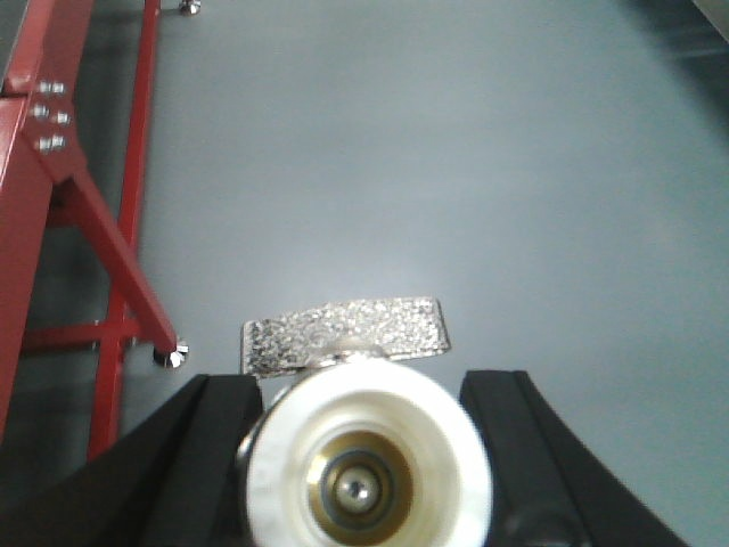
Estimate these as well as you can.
<question>Point [469, 367] vs the point at [367, 438]: is the first one farther from the camera? Answer in JSON.</question>
<answer>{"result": true}</answer>
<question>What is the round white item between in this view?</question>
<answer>Two black gripper fingers</answer>
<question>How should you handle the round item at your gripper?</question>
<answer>Grip its sides firmly but gently.</answer>
<question>How far away does point [385, 385] sit from the point where this was shot? In feet, please. Answer in JSON.</question>
<answer>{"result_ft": 0.4}</answer>
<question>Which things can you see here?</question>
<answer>Red metal frame, grey floor, flat speckled silver piece, round white part with brass-coloured centre, black gripper fingers</answer>
<question>How far from point [304, 34] is point [346, 70]? In feet, please. Answer in JSON.</question>
<answer>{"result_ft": 0.7}</answer>
<question>Based on this photo, what's the distance between the point at [367, 438] and point [673, 98]? In feet, please. Answer in JSON.</question>
<answer>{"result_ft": 6.5}</answer>
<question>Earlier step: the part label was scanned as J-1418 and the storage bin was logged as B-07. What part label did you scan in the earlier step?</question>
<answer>The part label scanned was J-1418.</answer>
